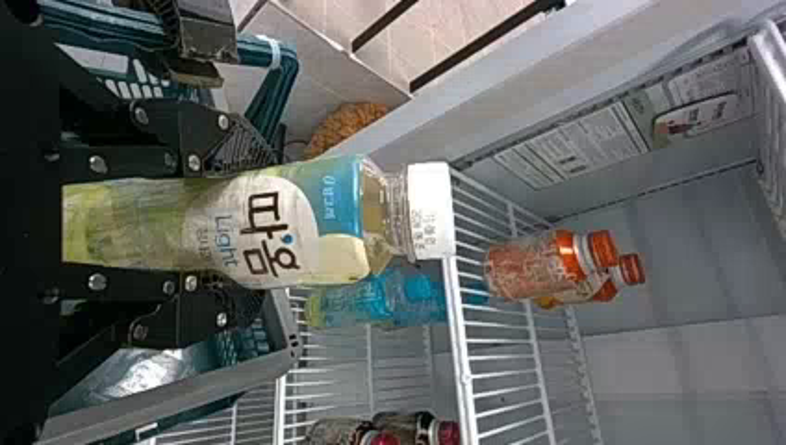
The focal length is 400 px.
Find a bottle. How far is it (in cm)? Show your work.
Position in the image: (306, 223)
Opposite edges: (253, 171), (262, 285)
Size in pixels = √((262 − 253)² + (285 − 171)²) = 114 px
Actual size ≈ 4.5 cm
Distance from the camera = focal length × actual size / size in pixels = 400 × 4.5 / 114 = 15.8 cm
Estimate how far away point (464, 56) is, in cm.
145.7
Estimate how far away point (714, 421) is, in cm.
50.9
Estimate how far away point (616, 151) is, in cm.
47.3
